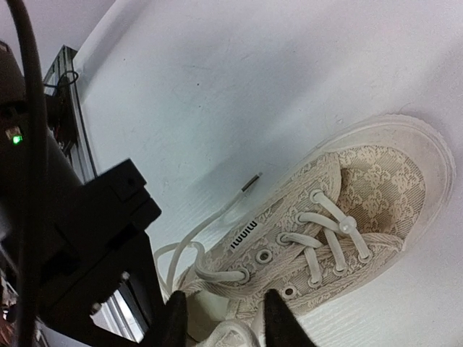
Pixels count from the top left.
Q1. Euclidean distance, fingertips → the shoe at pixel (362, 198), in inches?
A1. Around 3.9 in

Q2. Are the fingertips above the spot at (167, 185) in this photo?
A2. No

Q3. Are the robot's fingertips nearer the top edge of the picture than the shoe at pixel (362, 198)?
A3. No

